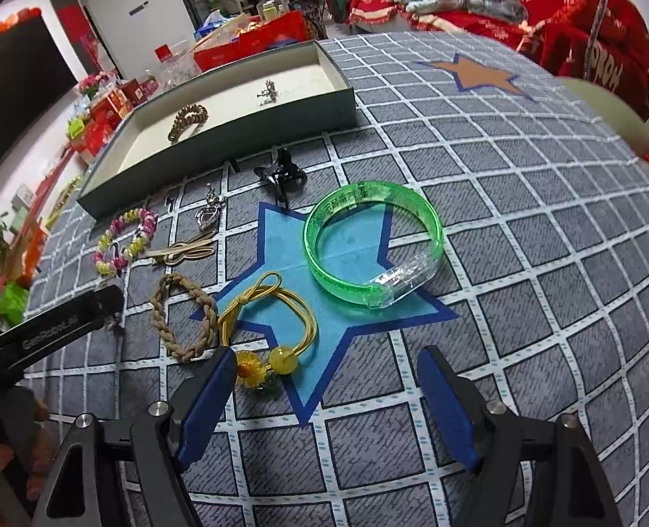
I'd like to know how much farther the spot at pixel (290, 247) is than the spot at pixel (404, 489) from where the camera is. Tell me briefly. Approximately 7.5 cm.
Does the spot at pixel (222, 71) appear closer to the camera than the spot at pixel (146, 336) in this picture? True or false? False.
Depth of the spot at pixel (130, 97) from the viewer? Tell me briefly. Around 193.6 cm.
